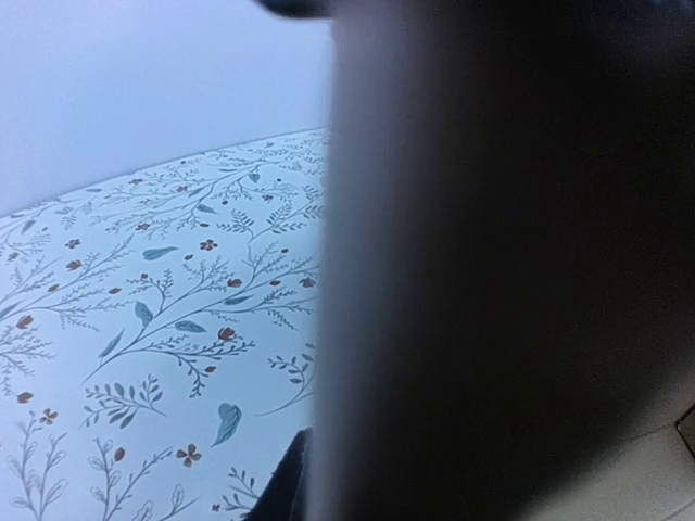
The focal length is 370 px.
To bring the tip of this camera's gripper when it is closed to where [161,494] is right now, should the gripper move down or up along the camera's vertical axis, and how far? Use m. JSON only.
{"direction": "down", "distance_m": 0.061}

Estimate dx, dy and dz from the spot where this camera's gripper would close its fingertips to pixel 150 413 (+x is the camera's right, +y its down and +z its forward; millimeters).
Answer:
(-107, 34, 80)

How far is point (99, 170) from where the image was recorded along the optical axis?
1.324ft

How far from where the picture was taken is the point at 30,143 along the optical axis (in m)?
0.317

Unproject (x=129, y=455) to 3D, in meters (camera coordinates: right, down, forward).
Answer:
(-0.110, 0.103, 0.149)

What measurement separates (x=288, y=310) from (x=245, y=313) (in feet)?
0.098

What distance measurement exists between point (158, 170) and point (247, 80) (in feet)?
0.631

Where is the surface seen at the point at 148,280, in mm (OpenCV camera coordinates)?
(-154, 20, 264)

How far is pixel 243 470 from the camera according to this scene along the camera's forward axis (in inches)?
6.13

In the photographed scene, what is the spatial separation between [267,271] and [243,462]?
0.159 metres

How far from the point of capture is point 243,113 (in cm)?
53.0

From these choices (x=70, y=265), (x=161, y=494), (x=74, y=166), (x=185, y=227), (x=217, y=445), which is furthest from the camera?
(x=74, y=166)

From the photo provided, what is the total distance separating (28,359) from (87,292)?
0.075 meters

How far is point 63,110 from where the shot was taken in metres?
0.332

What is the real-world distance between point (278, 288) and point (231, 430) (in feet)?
0.397

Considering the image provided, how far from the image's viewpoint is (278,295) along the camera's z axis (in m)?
0.266

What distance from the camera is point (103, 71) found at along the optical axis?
0.347 metres

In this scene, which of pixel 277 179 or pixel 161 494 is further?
pixel 277 179

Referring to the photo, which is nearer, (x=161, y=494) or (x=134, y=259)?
(x=161, y=494)

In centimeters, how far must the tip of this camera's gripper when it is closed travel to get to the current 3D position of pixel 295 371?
12.4

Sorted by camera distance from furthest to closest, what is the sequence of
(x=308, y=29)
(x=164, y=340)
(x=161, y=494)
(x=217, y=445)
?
(x=308, y=29)
(x=164, y=340)
(x=217, y=445)
(x=161, y=494)

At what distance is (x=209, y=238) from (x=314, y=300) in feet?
0.407

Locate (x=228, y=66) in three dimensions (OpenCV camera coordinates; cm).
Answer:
(-16.7, -27.3, 47.2)

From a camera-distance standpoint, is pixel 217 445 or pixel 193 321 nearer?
pixel 217 445

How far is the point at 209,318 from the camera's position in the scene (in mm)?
239

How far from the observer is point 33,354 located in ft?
0.606
